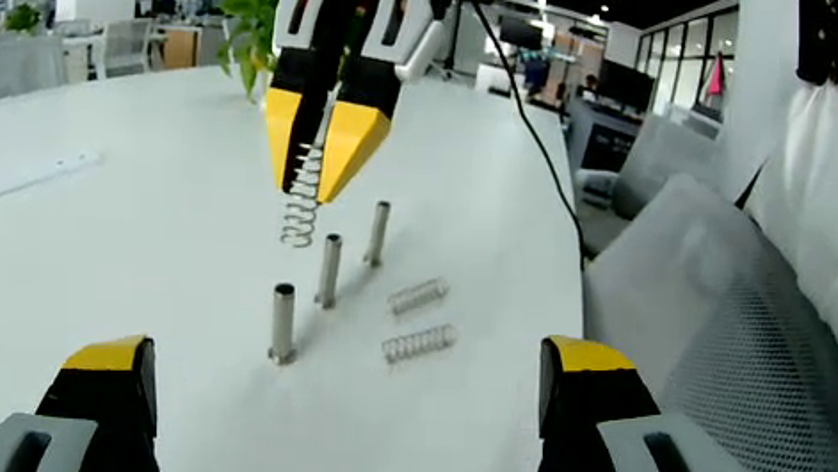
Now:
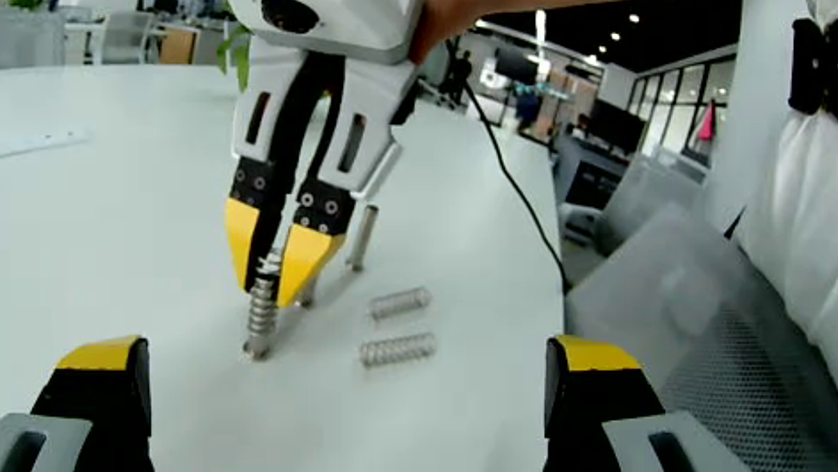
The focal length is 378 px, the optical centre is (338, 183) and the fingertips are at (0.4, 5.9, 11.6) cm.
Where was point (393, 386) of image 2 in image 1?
[414, 381]
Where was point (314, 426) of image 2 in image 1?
[336, 428]
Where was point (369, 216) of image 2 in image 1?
[382, 213]
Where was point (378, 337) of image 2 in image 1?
[398, 333]
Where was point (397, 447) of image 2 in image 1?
[420, 441]
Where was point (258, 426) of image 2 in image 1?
[285, 429]
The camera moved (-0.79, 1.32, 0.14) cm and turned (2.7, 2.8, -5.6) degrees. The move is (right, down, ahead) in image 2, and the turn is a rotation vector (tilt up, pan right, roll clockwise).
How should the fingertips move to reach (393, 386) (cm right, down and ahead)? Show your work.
In image 1: (414, 381)
Lens distortion: too large to triangulate
Estimated depth ≈ 20.5 cm
Right of the camera ≈ 3.4 cm
Down from the camera ≈ 12.4 cm
Offset = (right, down, depth) - fingertips = (3.4, 12.4, 20.5) - (0.4, 5.9, 11.6) = (3.0, 6.5, 8.9) cm
Is that point where the fingertips would close? no
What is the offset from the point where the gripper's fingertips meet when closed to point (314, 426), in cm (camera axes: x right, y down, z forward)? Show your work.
In image 1: (336, 428)
Lens distortion: too large to triangulate
Estimated depth ≈ 16.7 cm
Right of the camera ≈ -1.3 cm
Down from the camera ≈ 12.7 cm
Offset = (right, down, depth) - fingertips = (-1.3, 12.7, 16.7) - (0.4, 5.9, 11.6) = (-1.7, 6.8, 5.1) cm
Is that point where the fingertips would close? no
